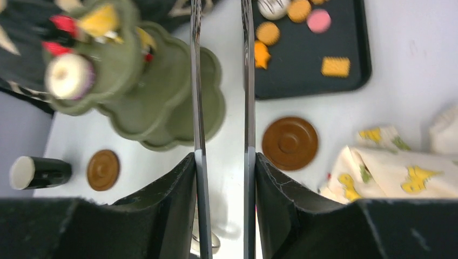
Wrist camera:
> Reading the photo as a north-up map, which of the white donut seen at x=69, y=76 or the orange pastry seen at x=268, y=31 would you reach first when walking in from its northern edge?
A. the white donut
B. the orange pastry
B
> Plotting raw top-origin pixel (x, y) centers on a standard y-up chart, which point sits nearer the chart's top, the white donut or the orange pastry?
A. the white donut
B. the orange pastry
A
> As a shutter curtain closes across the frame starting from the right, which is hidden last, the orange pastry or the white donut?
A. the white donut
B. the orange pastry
A
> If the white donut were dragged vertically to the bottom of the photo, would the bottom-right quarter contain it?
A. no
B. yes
A
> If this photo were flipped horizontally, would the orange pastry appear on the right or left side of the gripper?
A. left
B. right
A
